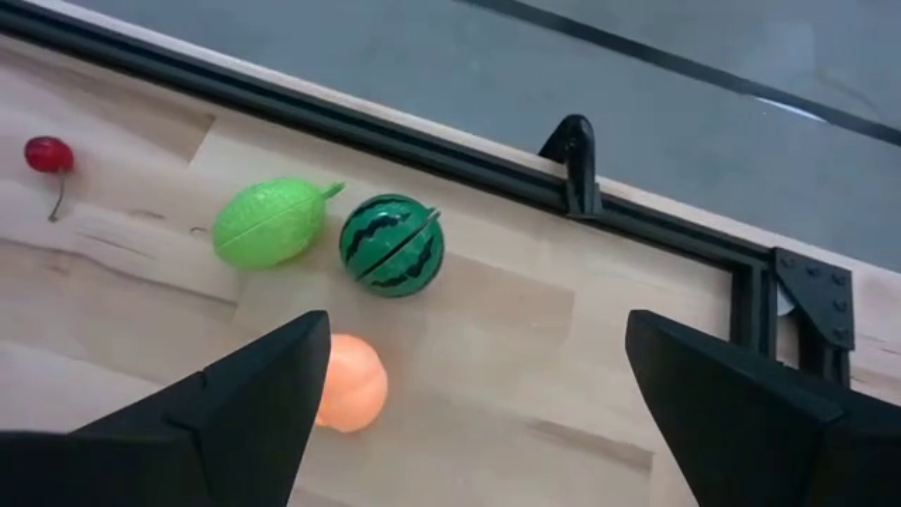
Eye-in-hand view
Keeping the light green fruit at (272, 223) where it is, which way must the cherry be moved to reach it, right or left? right
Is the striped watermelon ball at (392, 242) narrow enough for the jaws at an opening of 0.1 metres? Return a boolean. True
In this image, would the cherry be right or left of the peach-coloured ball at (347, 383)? left
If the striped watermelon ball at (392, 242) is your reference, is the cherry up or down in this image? up
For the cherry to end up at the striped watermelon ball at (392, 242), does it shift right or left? right
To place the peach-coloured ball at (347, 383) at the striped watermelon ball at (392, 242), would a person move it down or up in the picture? up
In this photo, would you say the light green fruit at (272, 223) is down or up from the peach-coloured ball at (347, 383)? up
